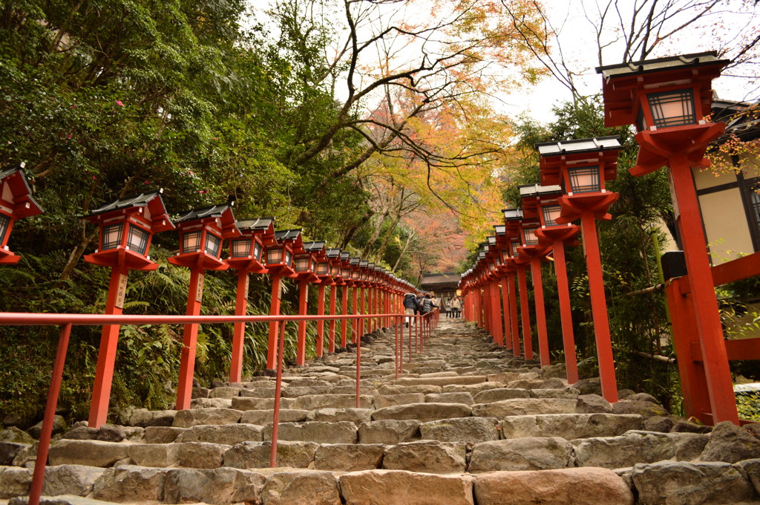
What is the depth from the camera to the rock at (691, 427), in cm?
323.9
